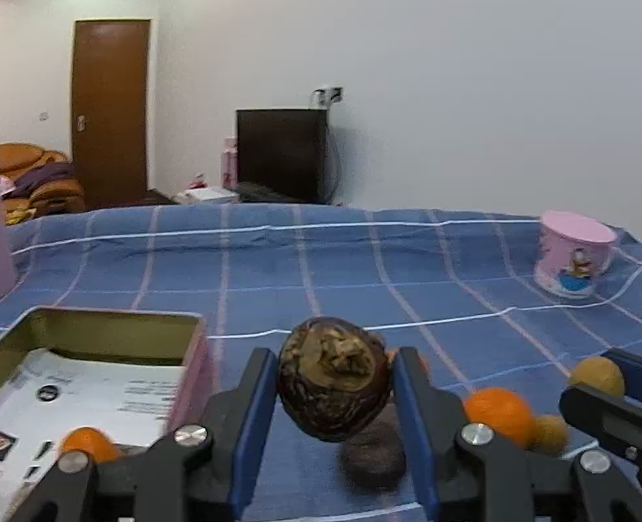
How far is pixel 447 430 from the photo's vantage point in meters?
0.081

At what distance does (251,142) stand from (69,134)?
8.892ft

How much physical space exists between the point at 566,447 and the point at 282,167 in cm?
182.6

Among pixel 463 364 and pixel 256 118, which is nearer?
pixel 463 364

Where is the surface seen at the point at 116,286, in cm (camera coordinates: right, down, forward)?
(-22.2, 2.8, 39.5)

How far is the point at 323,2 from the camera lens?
164.6cm

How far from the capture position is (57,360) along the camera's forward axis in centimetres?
26.1

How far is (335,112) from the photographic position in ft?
5.731

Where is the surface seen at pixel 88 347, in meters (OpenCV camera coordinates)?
(-0.179, 0.066, 0.268)

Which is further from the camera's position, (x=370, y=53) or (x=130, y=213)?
(x=370, y=53)

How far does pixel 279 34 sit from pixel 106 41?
106.60 inches

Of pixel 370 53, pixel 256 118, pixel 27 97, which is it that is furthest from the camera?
pixel 27 97

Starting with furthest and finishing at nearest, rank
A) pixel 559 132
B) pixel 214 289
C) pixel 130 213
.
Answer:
pixel 559 132 > pixel 130 213 > pixel 214 289

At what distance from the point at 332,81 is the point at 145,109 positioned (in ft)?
10.163

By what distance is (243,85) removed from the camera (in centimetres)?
234.1

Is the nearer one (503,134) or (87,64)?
(503,134)

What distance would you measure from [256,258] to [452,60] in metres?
1.157

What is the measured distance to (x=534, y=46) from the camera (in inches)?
38.17

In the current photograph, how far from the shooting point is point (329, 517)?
0.549 ft

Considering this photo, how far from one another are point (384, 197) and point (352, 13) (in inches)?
33.12

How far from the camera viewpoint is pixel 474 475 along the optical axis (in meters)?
0.069

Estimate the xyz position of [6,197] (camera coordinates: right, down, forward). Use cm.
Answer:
(-254.7, -49.9, 248.5)

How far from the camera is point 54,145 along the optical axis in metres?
3.343
